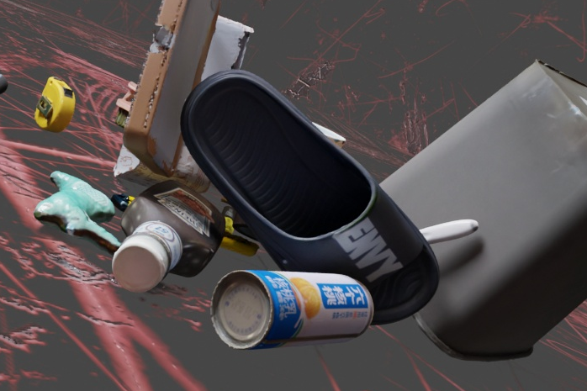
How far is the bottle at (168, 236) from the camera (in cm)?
60.9
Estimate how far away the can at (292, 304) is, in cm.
55.7
